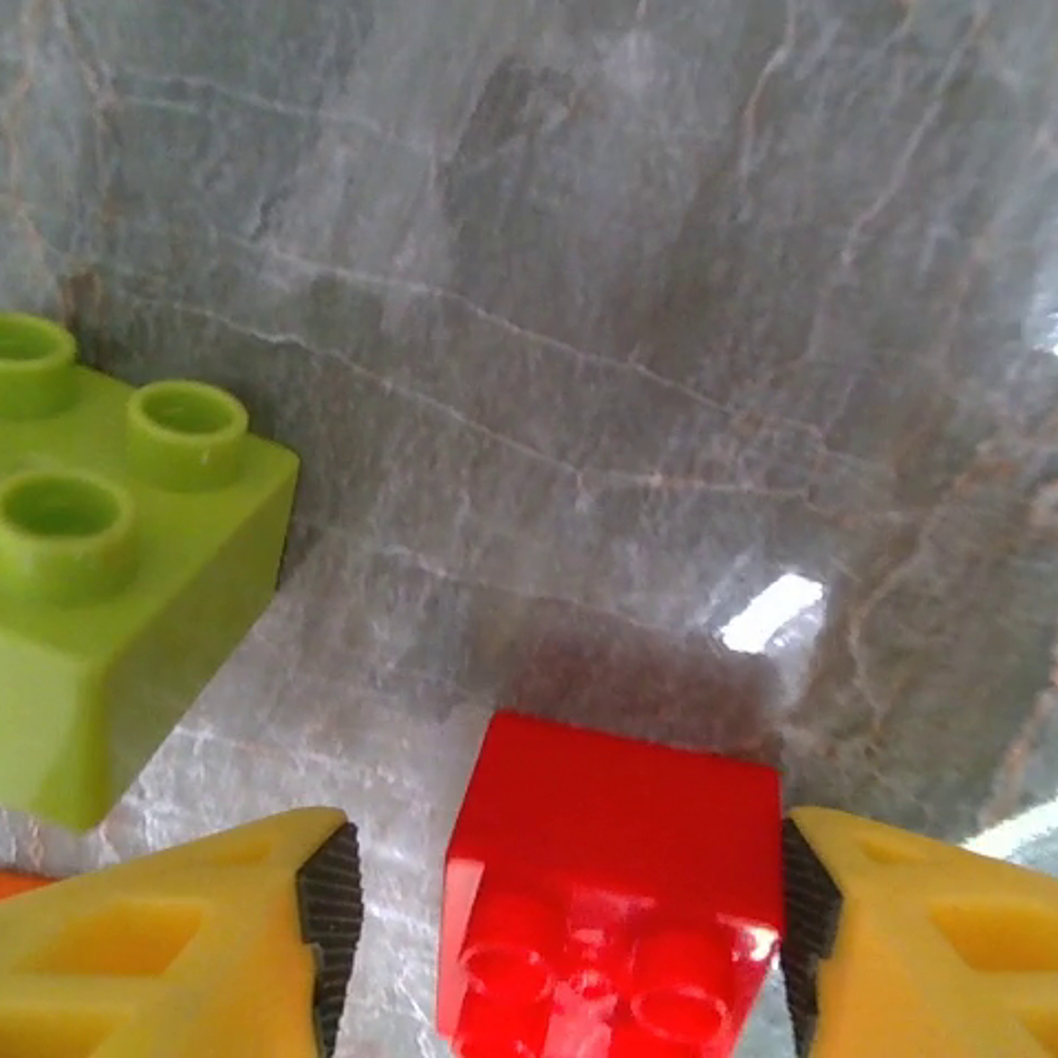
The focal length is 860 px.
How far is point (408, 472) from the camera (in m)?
0.080
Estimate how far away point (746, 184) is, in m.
0.062
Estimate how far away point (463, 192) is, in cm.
6.6
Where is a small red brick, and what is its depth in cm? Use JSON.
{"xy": [620, 860], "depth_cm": 7.8}
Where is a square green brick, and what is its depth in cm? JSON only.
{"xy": [47, 596], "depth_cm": 5.7}
